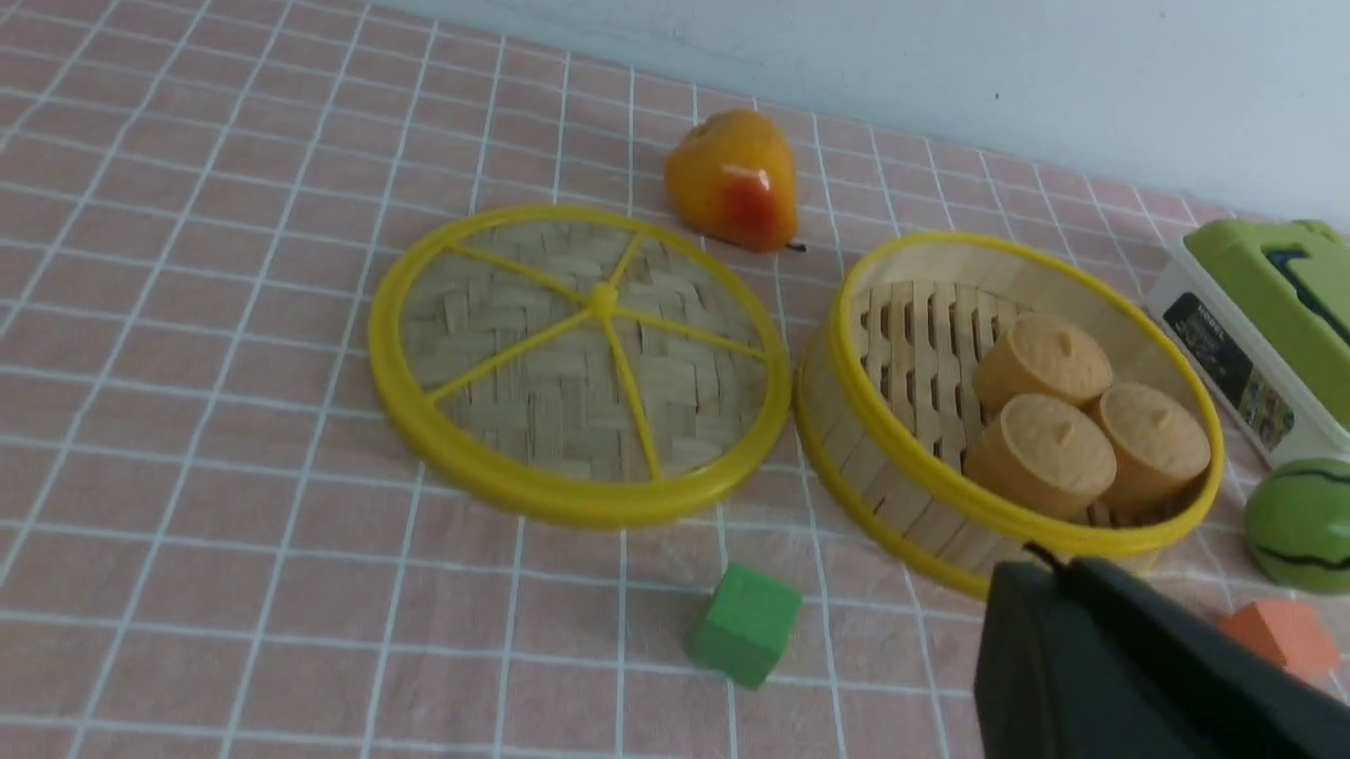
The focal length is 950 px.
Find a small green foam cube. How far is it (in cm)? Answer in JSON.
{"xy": [738, 641], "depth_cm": 40.3}
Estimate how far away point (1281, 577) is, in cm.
52.1
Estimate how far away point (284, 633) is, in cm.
38.7
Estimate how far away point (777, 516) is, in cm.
48.8
